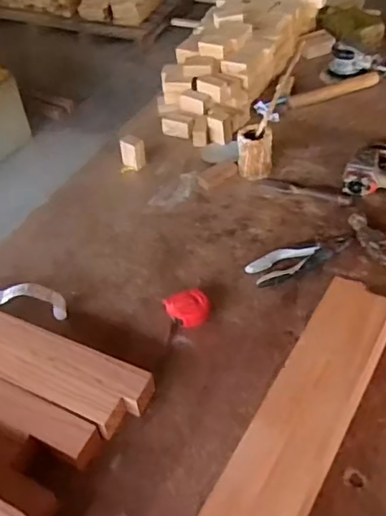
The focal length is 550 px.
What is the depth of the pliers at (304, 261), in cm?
94.2
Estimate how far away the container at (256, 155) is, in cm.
108.9
